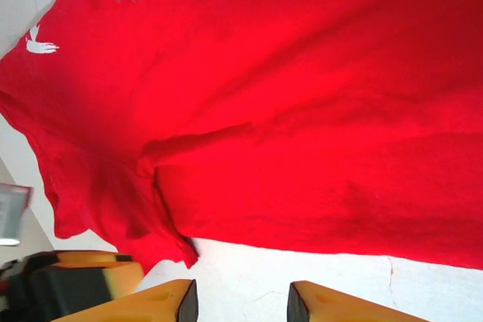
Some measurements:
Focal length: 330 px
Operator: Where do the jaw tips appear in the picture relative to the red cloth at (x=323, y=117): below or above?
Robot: below
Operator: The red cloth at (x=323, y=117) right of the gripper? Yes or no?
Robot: yes
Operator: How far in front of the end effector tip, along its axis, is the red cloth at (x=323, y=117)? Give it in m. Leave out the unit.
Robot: 0.084
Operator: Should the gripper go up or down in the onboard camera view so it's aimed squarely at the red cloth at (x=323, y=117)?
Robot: up
